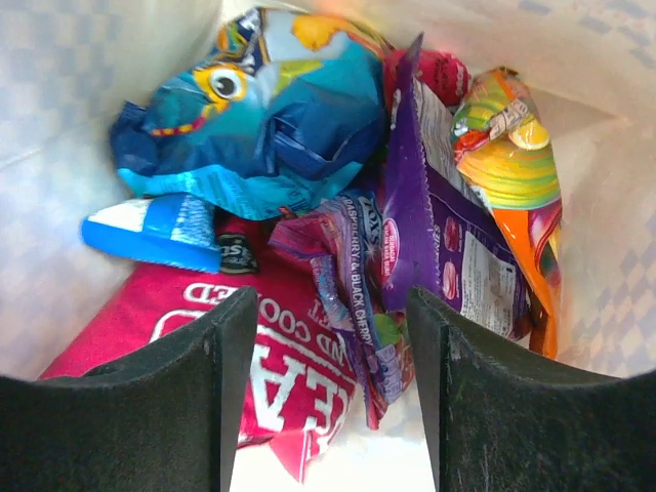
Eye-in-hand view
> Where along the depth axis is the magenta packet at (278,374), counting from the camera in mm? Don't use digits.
one hundred seventy-seven millimetres
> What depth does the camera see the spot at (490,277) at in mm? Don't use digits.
two hundred one millimetres
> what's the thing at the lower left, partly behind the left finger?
A red packet with white lettering.
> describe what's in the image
Two dark gripper fingers reach into a pale, checker-patterned bag or bin holding several crumpled, colourful food wrappers.
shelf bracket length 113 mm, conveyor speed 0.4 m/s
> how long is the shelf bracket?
113 mm
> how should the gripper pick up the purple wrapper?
Pinch a raised fold gently.
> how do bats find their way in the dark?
Many bats use echolocation, listening for echoes of their own calls.
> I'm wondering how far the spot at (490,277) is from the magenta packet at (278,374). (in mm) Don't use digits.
one hundred thirteen millimetres
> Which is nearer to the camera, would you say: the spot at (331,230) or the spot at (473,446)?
the spot at (473,446)
